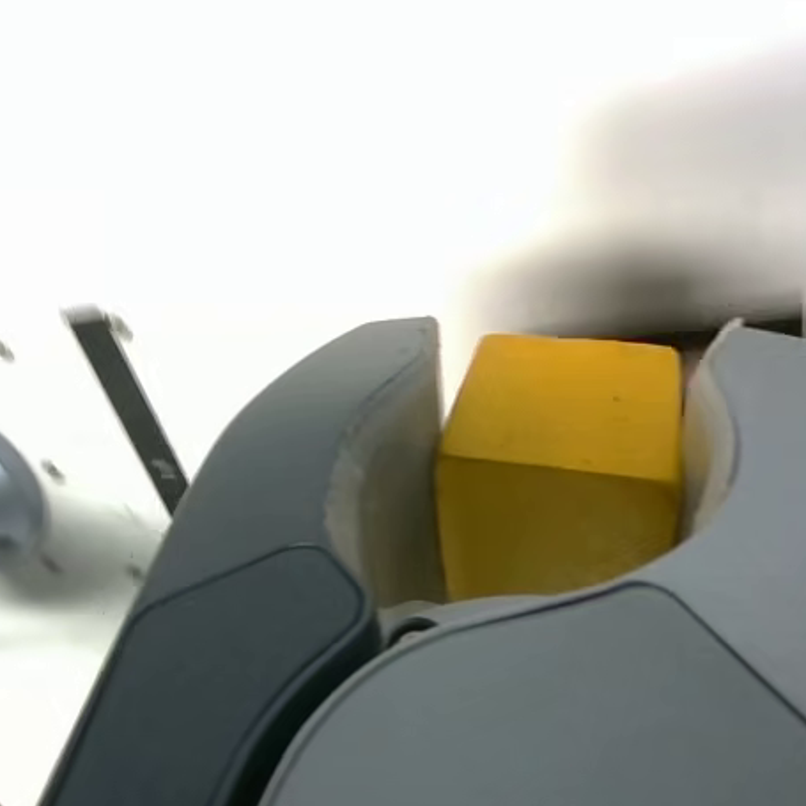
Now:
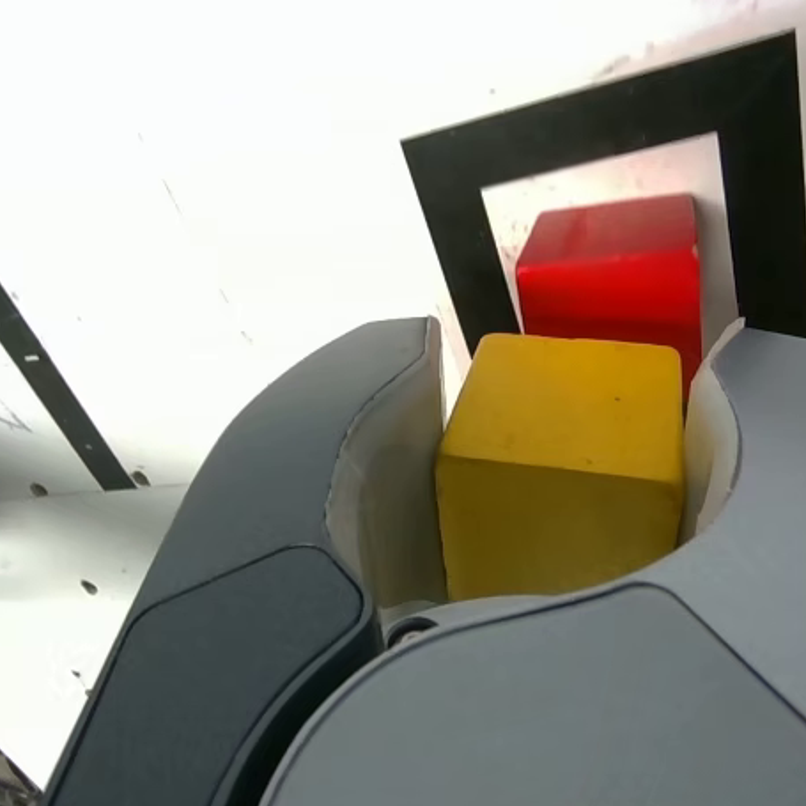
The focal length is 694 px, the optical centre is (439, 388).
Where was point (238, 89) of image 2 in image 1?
[401, 293]
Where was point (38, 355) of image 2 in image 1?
[166, 460]
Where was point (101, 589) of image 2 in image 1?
hidden
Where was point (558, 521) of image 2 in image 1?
moved
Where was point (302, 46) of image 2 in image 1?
[457, 272]
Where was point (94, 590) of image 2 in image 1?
hidden
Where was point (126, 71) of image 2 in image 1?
[311, 273]
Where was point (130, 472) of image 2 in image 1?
hidden
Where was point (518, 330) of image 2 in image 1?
hidden
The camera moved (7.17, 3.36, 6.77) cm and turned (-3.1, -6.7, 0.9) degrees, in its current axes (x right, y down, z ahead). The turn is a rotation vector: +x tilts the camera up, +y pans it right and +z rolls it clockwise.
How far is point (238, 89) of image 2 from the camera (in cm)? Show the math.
In image 1: (401, 293)
Lens distortion: small
Corrected for the turn = (401, 293) rotated by (3.1, 6.7, -0.9) degrees = (480, 254)
Shift in x = 480 - 238 = 242 px
Pixels from centre = 480 - 439 = 41 px
Depth = (focal length * move right - pixels from centre * move ahead) / shift = (694 * 7.17 - 41 * 6.77) / 242 = (4975.98 - 277.57) / 242 = 4698.41 / 242 = 19.4 cm
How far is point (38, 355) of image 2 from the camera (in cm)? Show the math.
In image 1: (166, 460)
Lens distortion: small
Corrected for the turn = (166, 460) rotated by (3.1, 6.7, -0.9) degrees = (258, 424)
Shift in x = 258 - 38 = 220 px
Pixels from centre = 258 - 439 = -181 px
Depth = (focal length * move right - pixels from centre * move ahead) / shift = (694 * 7.17 - (-181) * 6.77) / 220 = (4975.98 - (-1225.37)) / 220 = 6201.35 / 220 = 28.2 cm
